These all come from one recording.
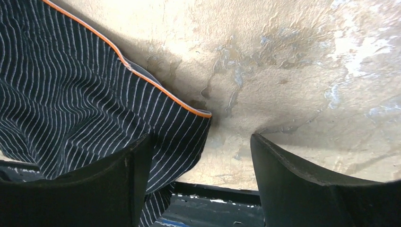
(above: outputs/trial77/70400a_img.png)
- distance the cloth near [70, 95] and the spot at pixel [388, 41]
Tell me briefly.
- Somewhere around 20.9 cm.
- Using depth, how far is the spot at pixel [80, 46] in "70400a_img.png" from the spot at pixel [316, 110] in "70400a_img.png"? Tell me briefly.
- Around 16.0 cm.
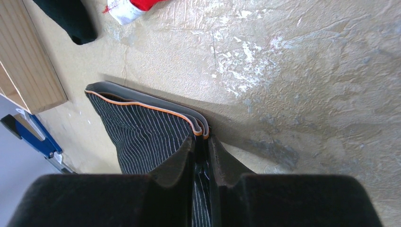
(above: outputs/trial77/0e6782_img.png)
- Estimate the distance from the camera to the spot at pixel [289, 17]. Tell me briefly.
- Maybe 9.0 cm.
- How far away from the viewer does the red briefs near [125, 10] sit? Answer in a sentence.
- It's 12.8 cm away.
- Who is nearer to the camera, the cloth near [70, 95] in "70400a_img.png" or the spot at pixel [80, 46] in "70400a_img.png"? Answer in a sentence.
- It's the spot at pixel [80, 46] in "70400a_img.png".
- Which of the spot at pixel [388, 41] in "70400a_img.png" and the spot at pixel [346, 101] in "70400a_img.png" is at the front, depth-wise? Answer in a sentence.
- The spot at pixel [388, 41] in "70400a_img.png" is closer to the camera.
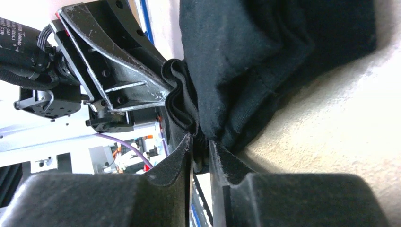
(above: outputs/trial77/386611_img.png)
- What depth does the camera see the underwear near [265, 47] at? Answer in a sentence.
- The camera is 6.8 cm from the underwear near [265, 47].
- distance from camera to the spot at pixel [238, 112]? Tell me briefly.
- 10.1 cm or so.
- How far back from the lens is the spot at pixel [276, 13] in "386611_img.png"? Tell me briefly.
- 6.6 cm or so.
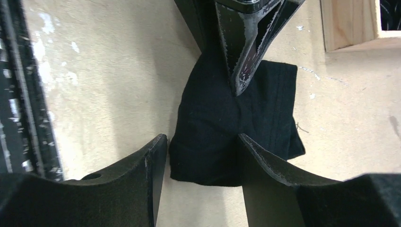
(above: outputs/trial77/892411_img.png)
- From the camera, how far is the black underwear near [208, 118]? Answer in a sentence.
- That's 14.6 cm.
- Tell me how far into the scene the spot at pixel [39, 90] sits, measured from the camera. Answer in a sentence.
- It's about 13.1 cm away.
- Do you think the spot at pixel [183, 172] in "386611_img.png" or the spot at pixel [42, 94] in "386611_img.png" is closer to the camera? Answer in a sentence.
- The spot at pixel [183, 172] in "386611_img.png" is closer to the camera.
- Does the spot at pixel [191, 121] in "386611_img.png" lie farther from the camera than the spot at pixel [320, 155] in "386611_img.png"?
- yes
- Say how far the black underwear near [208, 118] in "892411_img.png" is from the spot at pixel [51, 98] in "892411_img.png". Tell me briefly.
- Roughly 10.5 cm.
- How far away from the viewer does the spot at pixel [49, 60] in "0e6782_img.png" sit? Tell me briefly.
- 28.2 cm from the camera.
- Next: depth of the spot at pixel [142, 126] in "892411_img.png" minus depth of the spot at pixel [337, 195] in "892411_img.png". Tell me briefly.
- Around 11.1 cm, I think.
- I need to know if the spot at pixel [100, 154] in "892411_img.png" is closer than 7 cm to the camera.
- no
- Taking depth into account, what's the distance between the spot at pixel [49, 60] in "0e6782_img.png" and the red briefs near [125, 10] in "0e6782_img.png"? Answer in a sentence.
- The distance is about 22.6 cm.
